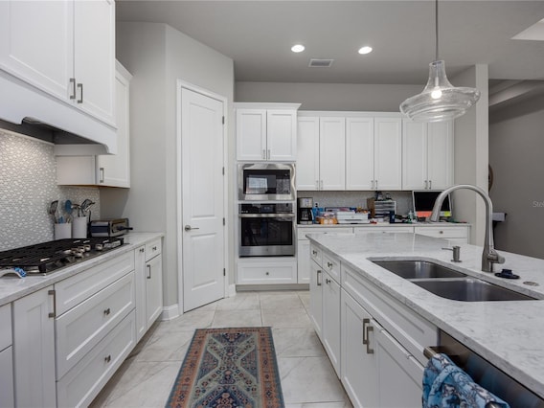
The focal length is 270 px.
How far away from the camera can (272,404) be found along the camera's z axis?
1611 mm

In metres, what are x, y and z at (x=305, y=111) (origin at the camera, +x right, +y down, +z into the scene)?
(0.47, -1.34, 3.86)

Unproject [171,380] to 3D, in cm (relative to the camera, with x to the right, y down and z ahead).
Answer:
(-69, 121, 179)

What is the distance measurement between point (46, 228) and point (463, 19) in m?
4.30

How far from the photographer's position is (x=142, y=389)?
1711 mm

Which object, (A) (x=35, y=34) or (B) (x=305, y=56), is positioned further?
(B) (x=305, y=56)

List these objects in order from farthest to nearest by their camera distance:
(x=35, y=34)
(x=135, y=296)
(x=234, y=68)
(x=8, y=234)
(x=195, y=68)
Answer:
1. (x=234, y=68)
2. (x=195, y=68)
3. (x=135, y=296)
4. (x=8, y=234)
5. (x=35, y=34)

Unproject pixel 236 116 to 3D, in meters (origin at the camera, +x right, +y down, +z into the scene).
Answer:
(-0.49, -1.17, 3.53)

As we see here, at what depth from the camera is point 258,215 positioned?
137 inches

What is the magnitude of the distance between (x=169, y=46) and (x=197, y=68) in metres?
0.37

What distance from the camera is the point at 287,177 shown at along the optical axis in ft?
11.8

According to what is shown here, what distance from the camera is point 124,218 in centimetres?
260

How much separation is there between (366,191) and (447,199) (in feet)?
3.85

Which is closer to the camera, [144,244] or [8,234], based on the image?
[8,234]

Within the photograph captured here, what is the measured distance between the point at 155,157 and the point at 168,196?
432mm

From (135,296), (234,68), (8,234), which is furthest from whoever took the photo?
(234,68)

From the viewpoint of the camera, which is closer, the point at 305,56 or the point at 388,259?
the point at 388,259

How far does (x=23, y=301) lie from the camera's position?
99 centimetres

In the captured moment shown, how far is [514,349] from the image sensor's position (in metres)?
0.60

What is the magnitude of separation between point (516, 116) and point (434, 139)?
2.66 m

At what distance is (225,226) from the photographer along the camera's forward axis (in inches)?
131

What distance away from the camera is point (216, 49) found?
321cm

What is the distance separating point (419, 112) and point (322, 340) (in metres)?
1.94
